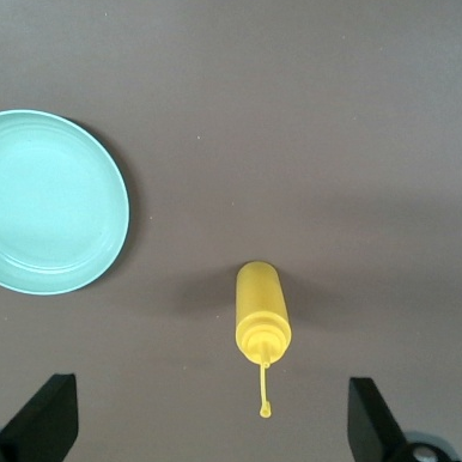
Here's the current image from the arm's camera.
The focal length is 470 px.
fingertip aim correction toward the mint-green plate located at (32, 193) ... left by 21.7 cm, up by 4.8 cm
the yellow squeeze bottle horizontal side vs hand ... right
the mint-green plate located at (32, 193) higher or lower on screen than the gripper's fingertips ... higher
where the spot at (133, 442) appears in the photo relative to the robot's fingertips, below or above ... below
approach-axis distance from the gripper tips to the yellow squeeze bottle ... 21.1 cm
